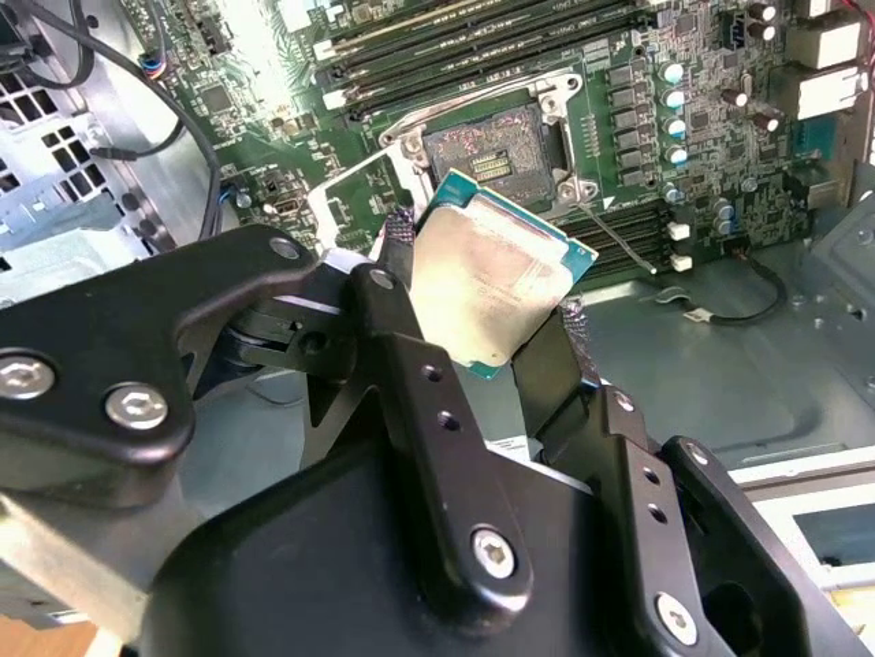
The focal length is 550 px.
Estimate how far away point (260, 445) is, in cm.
30.3
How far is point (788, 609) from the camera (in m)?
0.082
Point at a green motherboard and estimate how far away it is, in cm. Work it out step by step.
Position in the image: (581, 108)
Edges: (212, 138), (836, 138)
Apparent size = 836 - 212 = 624 px
Real size ≈ 30.8 cm
Depth = focal length · real size / apparent size = 550 · 30.8 / 624 = 27.1 cm
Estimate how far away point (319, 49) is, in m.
0.235
